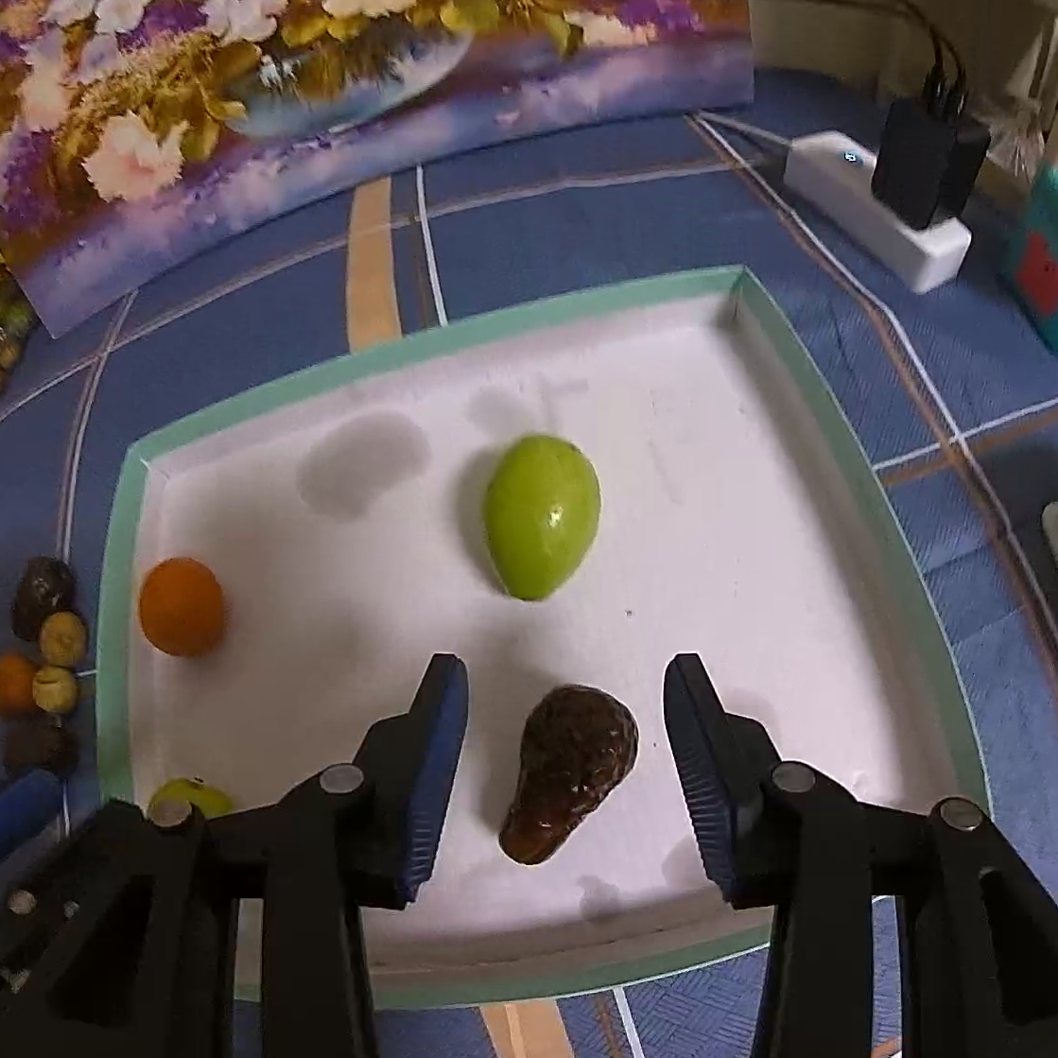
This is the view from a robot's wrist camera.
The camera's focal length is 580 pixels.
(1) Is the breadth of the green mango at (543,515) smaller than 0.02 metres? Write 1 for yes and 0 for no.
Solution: 0
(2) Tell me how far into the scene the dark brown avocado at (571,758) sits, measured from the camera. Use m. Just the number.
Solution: 0.145
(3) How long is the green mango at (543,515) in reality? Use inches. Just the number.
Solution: 2.1
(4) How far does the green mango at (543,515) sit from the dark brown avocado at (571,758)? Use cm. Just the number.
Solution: 7.1
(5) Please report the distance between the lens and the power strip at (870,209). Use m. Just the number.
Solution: 0.242
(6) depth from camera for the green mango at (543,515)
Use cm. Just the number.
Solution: 17.3
